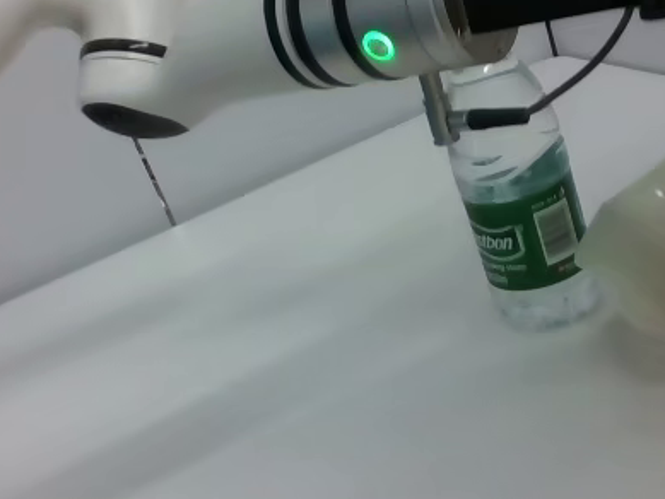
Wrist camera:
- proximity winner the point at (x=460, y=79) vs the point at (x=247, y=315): point at (x=460, y=79)
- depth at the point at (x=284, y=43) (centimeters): 43.9
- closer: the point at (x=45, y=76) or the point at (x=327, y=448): point at (x=327, y=448)
